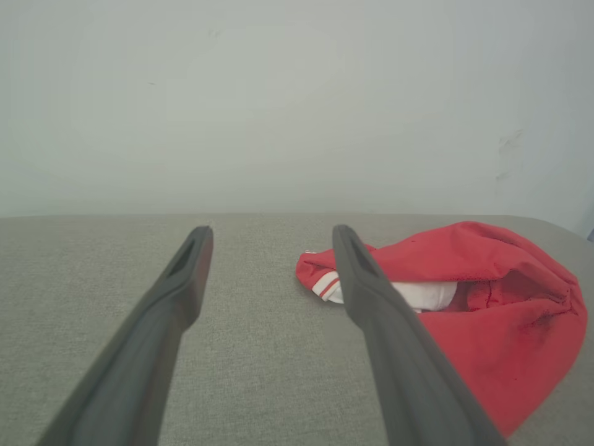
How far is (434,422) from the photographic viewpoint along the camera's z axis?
53 mm

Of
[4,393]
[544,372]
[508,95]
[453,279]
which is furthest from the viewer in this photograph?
[508,95]

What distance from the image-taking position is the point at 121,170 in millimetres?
571

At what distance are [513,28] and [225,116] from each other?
63.4cm

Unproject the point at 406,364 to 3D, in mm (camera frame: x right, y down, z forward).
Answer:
(22, 29, 63)

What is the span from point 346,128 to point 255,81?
0.212m

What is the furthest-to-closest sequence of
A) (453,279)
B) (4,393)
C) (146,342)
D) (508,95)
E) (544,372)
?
(508,95)
(453,279)
(544,372)
(4,393)
(146,342)

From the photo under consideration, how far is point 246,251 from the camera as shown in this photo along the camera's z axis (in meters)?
0.370

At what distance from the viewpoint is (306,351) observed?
0.843ft

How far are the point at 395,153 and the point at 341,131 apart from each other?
0.487 feet

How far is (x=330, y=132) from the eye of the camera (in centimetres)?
63.6

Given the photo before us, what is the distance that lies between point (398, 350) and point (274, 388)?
0.191 m

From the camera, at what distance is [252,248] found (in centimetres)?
38.0

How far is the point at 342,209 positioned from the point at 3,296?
0.616 meters

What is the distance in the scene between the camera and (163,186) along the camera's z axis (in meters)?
0.606

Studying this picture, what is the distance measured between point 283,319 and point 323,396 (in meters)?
0.076

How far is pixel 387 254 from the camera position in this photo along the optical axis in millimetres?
312

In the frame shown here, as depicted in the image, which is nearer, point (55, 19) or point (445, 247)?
point (445, 247)

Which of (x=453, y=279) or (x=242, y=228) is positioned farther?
(x=242, y=228)

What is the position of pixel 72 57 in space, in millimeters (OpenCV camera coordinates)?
(-375, -277, 462)

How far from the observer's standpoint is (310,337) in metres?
0.270

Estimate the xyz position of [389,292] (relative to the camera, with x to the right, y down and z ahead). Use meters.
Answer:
(0.023, 0.017, 0.077)

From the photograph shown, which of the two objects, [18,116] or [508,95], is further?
[508,95]
